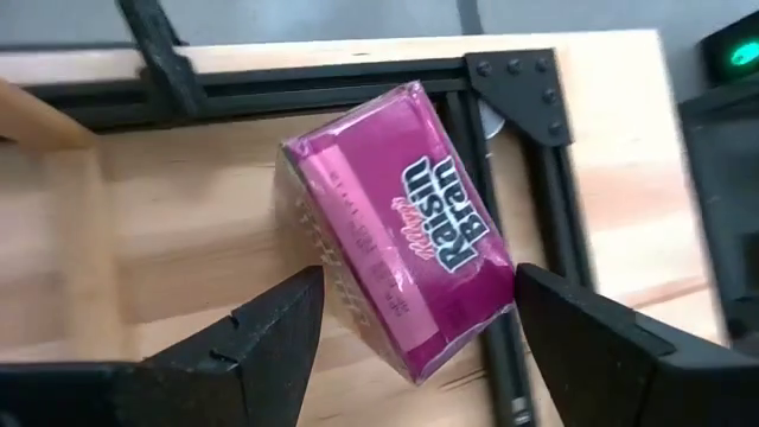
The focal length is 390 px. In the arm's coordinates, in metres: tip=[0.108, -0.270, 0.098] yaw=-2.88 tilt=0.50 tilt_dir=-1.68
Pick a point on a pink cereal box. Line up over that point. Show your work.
Pink cereal box: pixel (403, 225)
Where the gripper would land: (424, 280)
Gap right in the image ≈ -0.008 m
Gap up in the image ≈ 0.015 m
Image right, in the arm's axes = (cos(yaw), sin(yaw)) = (cos(-2.88), sin(-2.88)) = (-0.966, -0.259)
Image up, in the arm's axes = (-sin(yaw), cos(yaw)) = (0.259, -0.966)
Move = gap right × image right + gap up × image up = -0.008 × (-0.966, -0.259) + 0.015 × (0.259, -0.966) = (0.012, -0.012) m
New position = tip + move = (0.108, -0.270) + (0.012, -0.012) = (0.120, -0.282) m
Length of the move = √(0.012² + (-0.012)²) = 0.017 m
Lined up before moving (within 0.02 m)? 0.017 < 0.02, so yes
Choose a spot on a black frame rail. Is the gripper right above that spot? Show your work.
Black frame rail: pixel (555, 204)
Where the gripper would land: (424, 280)
Gap right in the image ≈ 0.115 m
Gap up in the image ≈ 0.039 m
Image right, in the arm's axes = (cos(yaw), sin(yaw)) = (cos(-2.88), sin(-2.88)) = (-0.966, -0.259)
Image up, in the arm's axes = (-sin(yaw), cos(yaw)) = (0.259, -0.966)
Move = gap right × image right + gap up × image up = 0.115 × (-0.966, -0.259) + 0.039 × (0.259, -0.966) = (-0.101, -0.067) m
New position = tip + move = (0.108, -0.270) + (-0.101, -0.067) = (0.007, -0.337) m
Length of the move = √((-0.101)² + (-0.067)²) = 0.121 m
Lined up (within 0.02 m)? 0.121 ≥ 0.02, so no
